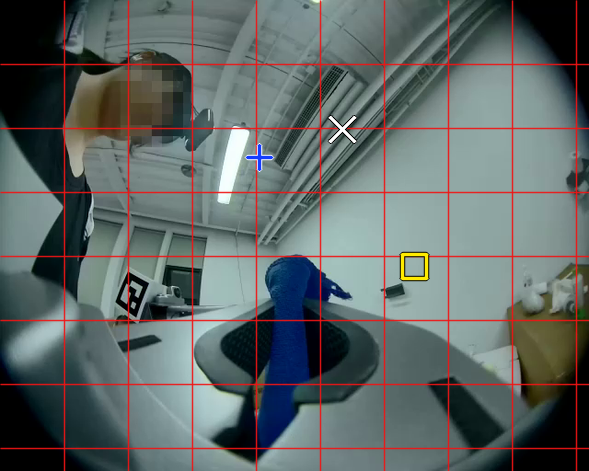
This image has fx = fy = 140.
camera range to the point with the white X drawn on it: 1.2 m
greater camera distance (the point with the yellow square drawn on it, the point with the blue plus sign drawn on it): The point with the blue plus sign drawn on it
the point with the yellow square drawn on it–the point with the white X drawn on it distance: 1.5 m
